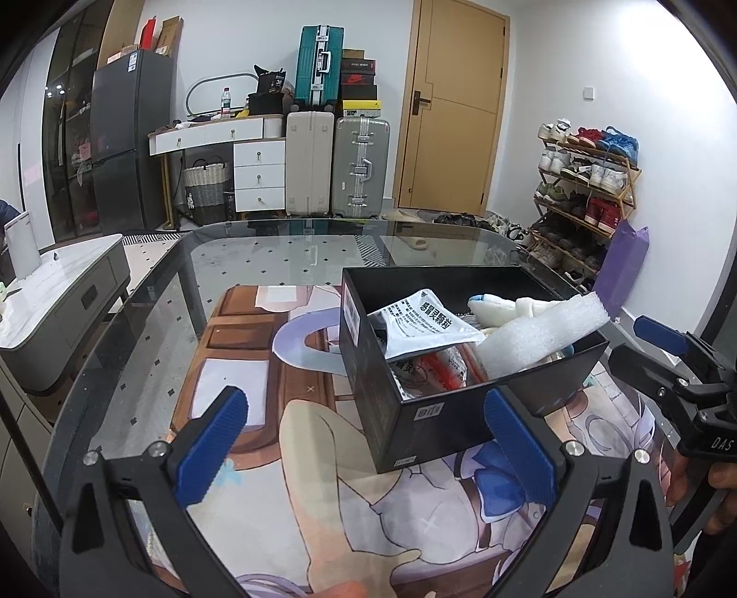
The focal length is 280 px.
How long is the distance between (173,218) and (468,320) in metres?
2.24

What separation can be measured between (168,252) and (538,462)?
512mm

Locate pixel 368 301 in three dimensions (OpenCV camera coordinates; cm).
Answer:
(0.1, -0.4, 21.3)

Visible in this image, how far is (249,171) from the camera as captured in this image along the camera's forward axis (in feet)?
5.14

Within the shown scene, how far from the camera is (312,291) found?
0.31 metres

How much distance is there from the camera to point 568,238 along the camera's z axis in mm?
1355

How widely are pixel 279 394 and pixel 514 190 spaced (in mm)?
2559

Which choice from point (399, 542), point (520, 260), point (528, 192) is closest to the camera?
point (399, 542)

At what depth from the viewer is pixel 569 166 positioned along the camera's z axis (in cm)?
118.2

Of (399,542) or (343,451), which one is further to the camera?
(343,451)

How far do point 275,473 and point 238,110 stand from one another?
1989 mm

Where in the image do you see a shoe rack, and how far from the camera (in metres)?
[585, 184], 1.087 metres

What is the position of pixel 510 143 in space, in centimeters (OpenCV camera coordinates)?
(128.7, -146.5, 200.5)

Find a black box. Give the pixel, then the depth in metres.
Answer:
(442, 414), 0.120 metres

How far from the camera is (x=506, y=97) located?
1.81 metres

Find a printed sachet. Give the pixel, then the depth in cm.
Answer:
(424, 322), 18.6 cm

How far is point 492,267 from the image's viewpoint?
0.23 meters

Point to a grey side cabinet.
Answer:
[60, 313]

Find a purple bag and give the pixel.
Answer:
(622, 267)

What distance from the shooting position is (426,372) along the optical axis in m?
0.17

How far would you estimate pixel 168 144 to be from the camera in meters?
1.30

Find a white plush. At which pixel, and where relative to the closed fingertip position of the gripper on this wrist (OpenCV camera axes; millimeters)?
(502, 306), offset (106, -34, 73)
